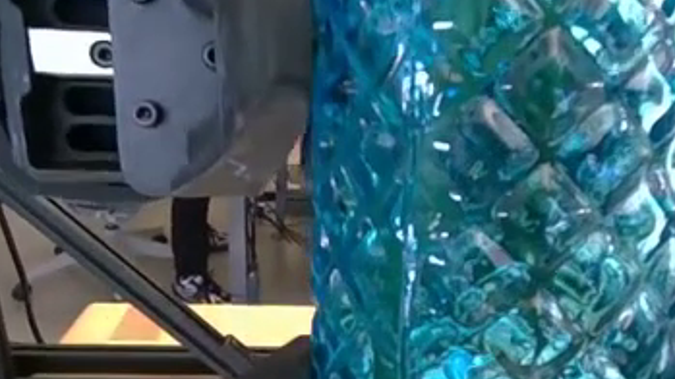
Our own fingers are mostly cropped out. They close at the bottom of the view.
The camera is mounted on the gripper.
Along the viewing direction, how far away is the blue vase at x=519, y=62? Answer in a sentence.
It's roughly 67 mm from the lens.
Horizontal and vertical move so the jaws point at the blue vase? Answer in a sentence.
Move 1 mm right and 52 mm up.
